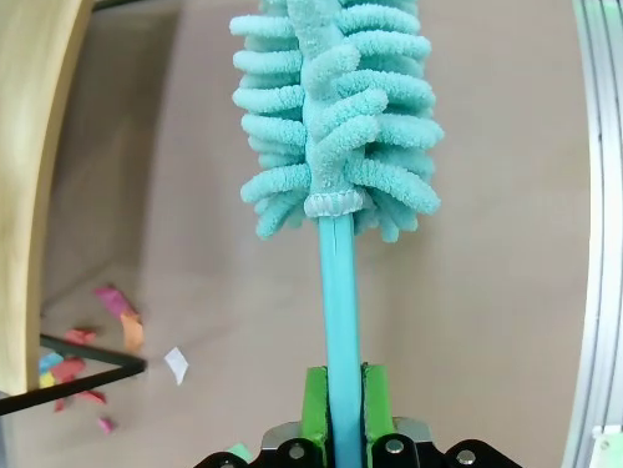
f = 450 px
Relative to the camera, the black leg @ column 128, row 365 sits at a depth of 37.8 cm.
Comparing point column 517, row 141 and point column 61, row 449, the more distant object is point column 61, row 449.
The depth of point column 573, row 48 is 35.5 cm.
Of point column 100, row 230 and point column 451, row 310, the one nearer the lens is point column 451, row 310.
The camera is separated from point column 155, row 424 by 39.9 cm.
